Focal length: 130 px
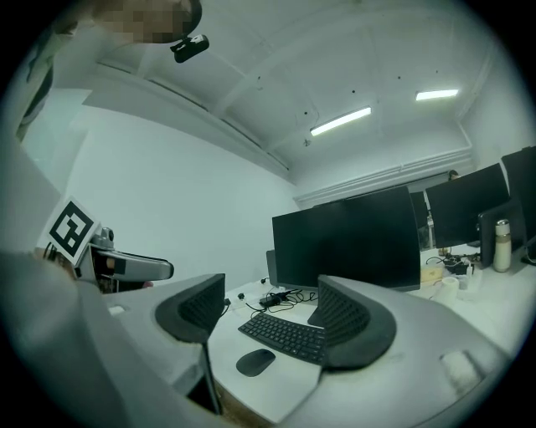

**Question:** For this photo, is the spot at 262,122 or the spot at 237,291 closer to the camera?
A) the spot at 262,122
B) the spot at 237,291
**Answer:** B

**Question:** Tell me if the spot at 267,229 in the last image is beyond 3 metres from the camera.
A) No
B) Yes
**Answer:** A

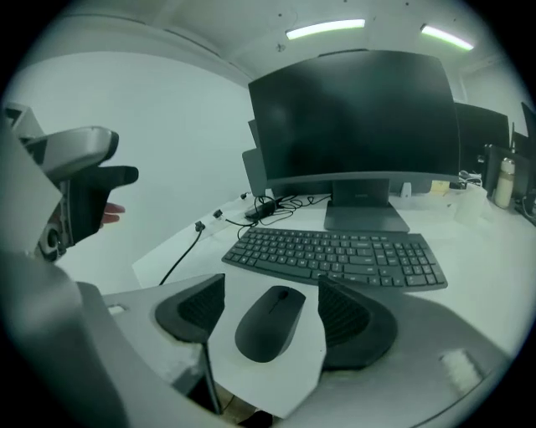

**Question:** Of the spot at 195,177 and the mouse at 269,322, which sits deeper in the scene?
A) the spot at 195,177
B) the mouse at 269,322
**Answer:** A

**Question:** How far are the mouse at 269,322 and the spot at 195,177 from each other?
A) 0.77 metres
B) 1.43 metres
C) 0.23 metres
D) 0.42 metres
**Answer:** B

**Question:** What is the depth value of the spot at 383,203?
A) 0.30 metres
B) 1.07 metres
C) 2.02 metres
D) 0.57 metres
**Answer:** A

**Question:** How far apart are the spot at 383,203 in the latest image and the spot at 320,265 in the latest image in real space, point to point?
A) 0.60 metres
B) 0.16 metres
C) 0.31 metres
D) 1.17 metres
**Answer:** C

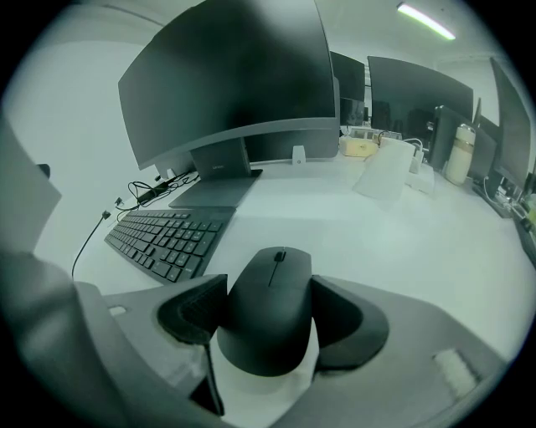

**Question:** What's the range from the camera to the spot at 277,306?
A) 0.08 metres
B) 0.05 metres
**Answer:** A

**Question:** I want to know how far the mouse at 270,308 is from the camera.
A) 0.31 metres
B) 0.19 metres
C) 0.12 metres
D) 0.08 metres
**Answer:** D

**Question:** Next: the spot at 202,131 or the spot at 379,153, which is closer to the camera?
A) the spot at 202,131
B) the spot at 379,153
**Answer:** B

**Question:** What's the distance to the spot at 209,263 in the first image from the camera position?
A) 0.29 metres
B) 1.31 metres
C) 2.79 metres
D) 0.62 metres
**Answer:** B

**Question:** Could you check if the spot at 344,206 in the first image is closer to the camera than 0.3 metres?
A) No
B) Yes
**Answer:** A

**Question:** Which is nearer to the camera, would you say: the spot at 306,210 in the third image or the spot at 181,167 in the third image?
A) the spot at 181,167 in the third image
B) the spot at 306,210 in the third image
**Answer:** B

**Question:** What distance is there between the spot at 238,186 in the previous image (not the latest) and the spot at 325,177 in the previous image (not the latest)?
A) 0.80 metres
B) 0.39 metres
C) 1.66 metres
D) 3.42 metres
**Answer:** C

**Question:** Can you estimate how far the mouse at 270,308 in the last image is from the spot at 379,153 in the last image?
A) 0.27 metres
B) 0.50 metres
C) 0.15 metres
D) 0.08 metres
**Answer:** A

